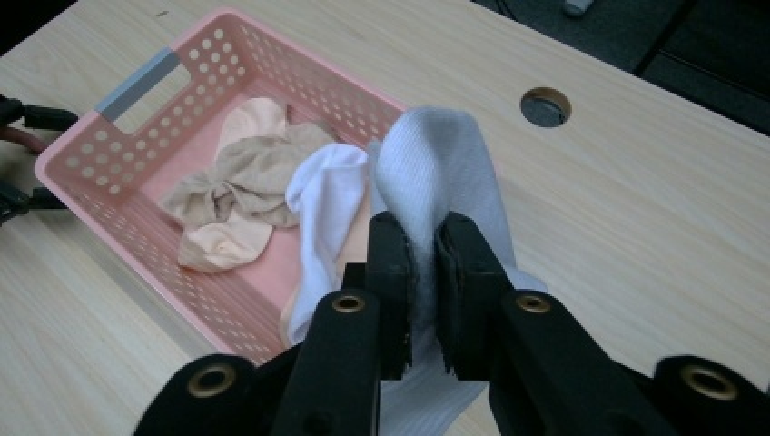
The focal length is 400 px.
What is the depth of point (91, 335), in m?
0.330
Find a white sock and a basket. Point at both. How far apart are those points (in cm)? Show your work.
White sock: pixel (327, 186), depth ≈ 32.4 cm
Basket: pixel (108, 168), depth ≈ 34.0 cm
Gap across the image ≈ 19.4 cm
Depth gap = 34.0 − 32.4 = 1.6 cm
Straight-line distance = √(gap across the image² + depth gap²) = √(19.4² + 1.6²) = 19.5 cm
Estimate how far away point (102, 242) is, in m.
0.362
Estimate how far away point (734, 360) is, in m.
0.297
